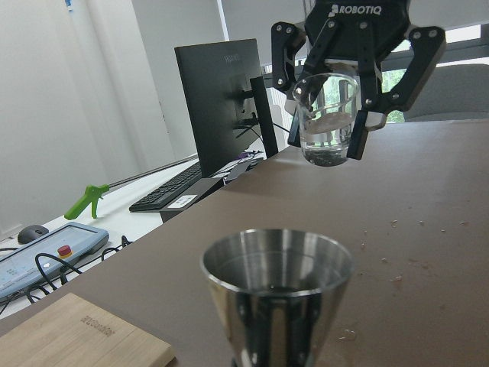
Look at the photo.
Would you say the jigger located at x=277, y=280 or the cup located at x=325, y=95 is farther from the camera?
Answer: The cup
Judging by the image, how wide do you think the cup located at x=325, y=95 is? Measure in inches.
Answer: 1.6 in
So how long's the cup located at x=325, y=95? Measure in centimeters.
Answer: 6.9 cm
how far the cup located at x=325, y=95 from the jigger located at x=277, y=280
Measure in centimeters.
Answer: 13.6 cm
